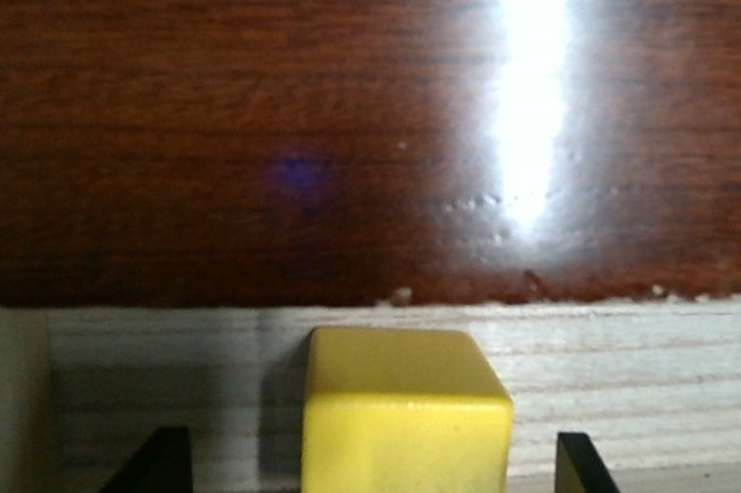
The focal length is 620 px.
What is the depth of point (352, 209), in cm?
9.5
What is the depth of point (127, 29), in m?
0.09
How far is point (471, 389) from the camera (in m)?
0.15
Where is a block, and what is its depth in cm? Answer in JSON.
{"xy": [407, 427], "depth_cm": 14.4}
